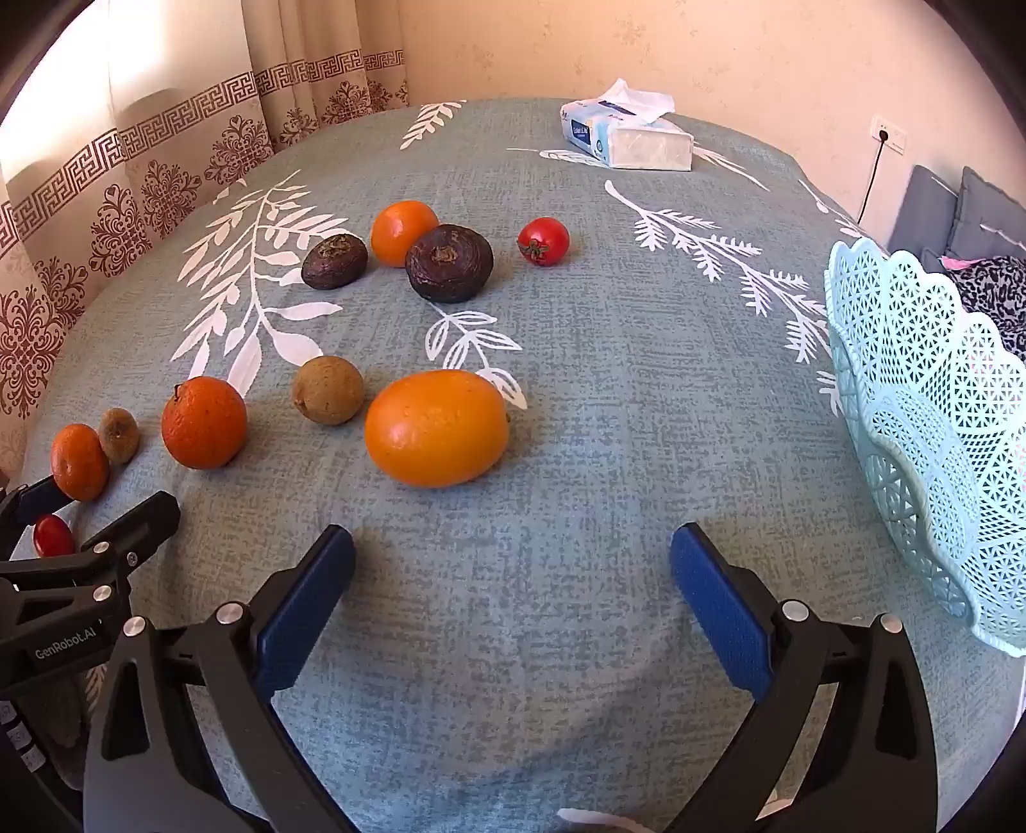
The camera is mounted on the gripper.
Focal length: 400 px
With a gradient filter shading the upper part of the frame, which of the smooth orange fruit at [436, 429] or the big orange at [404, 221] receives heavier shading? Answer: the big orange
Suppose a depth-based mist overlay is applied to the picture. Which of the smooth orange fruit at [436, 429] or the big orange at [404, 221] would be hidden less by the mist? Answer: the smooth orange fruit
